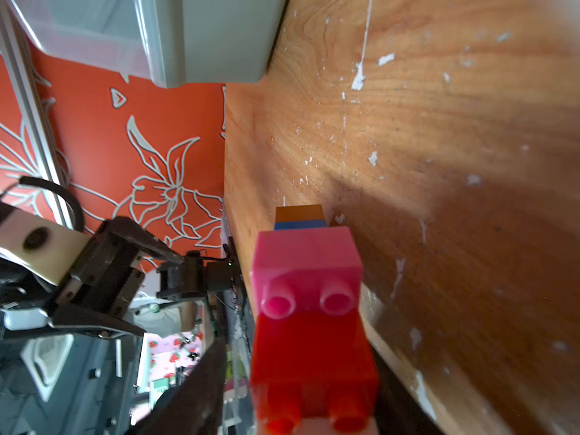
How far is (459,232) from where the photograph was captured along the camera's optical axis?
87 millimetres

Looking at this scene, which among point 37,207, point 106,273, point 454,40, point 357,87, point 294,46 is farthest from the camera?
point 37,207

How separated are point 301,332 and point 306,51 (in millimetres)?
196

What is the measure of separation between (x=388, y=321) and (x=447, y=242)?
51 mm

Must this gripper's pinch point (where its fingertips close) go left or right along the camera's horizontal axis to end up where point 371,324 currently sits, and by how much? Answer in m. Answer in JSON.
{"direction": "right", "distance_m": 0.044}

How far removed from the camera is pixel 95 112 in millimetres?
586

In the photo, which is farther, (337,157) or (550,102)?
(337,157)

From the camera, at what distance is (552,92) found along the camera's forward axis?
6.3 centimetres

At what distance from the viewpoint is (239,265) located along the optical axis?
53.3cm

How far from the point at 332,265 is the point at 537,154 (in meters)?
0.063

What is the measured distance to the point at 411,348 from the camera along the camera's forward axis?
4.30 inches

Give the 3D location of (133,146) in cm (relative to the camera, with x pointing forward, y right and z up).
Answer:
(64.9, -41.9, 17.7)

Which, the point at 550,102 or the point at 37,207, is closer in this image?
the point at 550,102

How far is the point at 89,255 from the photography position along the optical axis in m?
0.249

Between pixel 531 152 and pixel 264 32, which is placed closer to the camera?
pixel 531 152

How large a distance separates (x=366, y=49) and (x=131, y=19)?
20.4cm

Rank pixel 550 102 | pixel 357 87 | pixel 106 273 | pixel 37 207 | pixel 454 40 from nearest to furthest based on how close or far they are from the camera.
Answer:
pixel 550 102
pixel 454 40
pixel 357 87
pixel 106 273
pixel 37 207

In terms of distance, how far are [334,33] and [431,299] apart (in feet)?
0.508

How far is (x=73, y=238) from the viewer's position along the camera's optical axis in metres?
0.252

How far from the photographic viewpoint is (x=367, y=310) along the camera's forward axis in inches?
5.42

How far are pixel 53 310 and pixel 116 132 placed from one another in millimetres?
522

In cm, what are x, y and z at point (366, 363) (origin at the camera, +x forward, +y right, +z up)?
(6.7, 2.1, -3.7)

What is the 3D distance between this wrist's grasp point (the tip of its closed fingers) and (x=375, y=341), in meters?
0.059

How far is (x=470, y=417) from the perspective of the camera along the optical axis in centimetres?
8.7

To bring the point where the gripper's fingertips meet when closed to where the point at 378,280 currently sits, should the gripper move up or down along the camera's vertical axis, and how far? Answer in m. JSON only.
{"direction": "up", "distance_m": 0.018}

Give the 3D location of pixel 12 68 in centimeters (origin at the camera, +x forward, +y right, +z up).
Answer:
(48.5, -56.4, 28.2)

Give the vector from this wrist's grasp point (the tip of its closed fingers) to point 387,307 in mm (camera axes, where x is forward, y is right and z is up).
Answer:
(26, 48, 7)
